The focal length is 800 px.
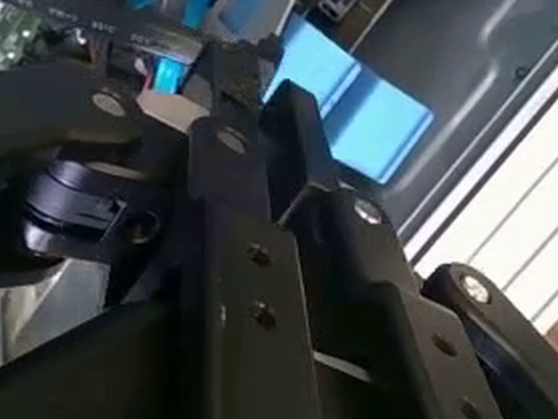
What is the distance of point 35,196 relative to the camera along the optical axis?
0.102 metres

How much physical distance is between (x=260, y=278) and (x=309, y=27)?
12.7 cm

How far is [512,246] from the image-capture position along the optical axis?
49.5 centimetres

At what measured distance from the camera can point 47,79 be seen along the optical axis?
0.107m

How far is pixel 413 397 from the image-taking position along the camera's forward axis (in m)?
0.086

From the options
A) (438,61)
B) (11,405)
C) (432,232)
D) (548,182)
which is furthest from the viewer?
(548,182)

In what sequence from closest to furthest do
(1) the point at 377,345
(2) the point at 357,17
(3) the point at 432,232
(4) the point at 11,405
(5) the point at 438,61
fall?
(4) the point at 11,405, (1) the point at 377,345, (2) the point at 357,17, (3) the point at 432,232, (5) the point at 438,61

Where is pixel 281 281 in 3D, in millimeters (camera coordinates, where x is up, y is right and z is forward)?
(-8, 0, 92)

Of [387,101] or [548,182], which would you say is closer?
[387,101]

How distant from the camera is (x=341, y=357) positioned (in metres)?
0.104

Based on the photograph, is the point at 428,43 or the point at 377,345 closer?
the point at 377,345

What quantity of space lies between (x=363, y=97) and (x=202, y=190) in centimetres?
12.7

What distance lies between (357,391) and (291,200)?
0.044 metres

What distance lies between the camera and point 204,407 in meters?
0.071

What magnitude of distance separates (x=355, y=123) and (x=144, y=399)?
0.158 m

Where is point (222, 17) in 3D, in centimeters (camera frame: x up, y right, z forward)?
(5.9, -1.7, 23.9)

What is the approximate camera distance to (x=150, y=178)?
0.110 m

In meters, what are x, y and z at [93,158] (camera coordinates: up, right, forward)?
(0.007, -0.025, 0.106)

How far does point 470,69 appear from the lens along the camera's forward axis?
25.4 cm

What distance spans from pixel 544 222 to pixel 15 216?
43.6 cm

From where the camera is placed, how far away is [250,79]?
14.5 cm

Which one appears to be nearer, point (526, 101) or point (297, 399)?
point (297, 399)

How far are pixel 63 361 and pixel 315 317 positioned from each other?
0.046 meters
